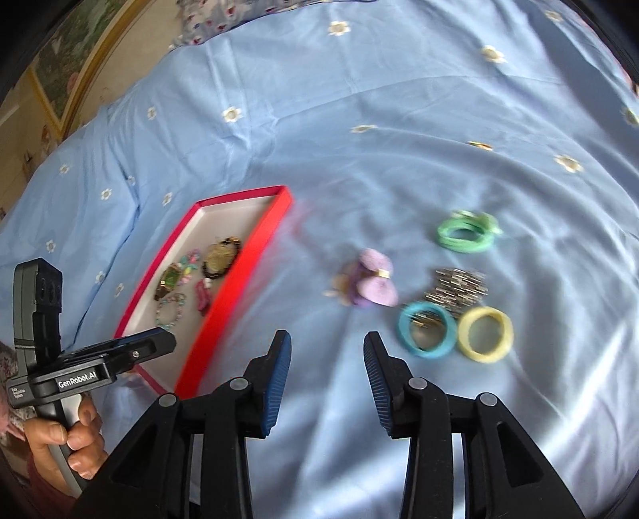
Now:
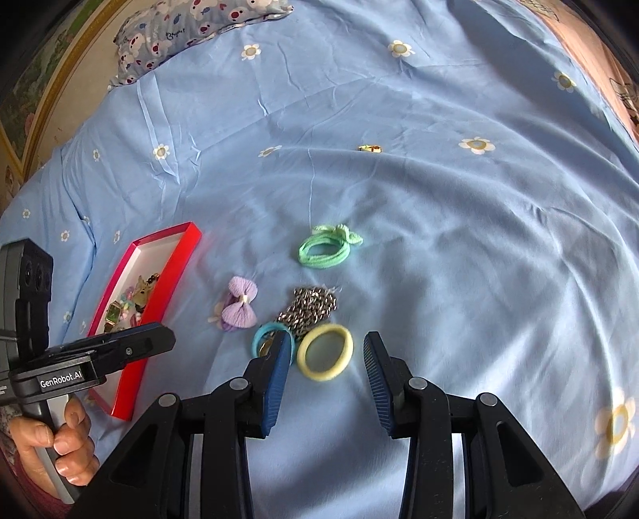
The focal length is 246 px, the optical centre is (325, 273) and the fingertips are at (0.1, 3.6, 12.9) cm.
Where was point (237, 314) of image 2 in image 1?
[376, 290]
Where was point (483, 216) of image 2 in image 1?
[587, 230]
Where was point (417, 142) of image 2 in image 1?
[520, 149]
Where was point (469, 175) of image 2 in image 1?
[572, 191]
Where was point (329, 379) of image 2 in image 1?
[493, 361]
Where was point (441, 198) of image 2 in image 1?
[554, 207]
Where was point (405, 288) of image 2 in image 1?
[544, 282]
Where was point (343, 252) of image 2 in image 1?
[486, 240]
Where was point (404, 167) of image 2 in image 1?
[524, 172]
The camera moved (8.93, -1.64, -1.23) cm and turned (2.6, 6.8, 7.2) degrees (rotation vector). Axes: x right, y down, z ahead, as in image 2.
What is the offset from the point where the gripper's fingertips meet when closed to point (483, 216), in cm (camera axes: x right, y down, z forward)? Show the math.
Same point in image 1: (587, 230)
Lens distortion: too large to triangulate
Depth by eye ≈ 16.0 cm
Right of the camera ≈ 12.4 cm
Down from the camera ≈ -4.5 cm
Offset = (right, down, depth) - fingertips = (12.4, -4.5, 16.0) - (0.1, 3.6, 12.9) = (12.3, -8.1, 3.1) cm
Between the fingers? no
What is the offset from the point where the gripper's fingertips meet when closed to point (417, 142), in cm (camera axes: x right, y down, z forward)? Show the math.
Same point in image 1: (520, 149)
Lens distortion: too large to triangulate
Depth by eye ≈ 26.1 cm
Right of the camera ≈ 11.6 cm
Down from the camera ≈ -16.5 cm
Offset = (right, down, depth) - fingertips = (11.6, -16.5, 26.1) - (0.1, 3.6, 12.9) = (11.5, -20.1, 13.2) cm
Between the fingers? no
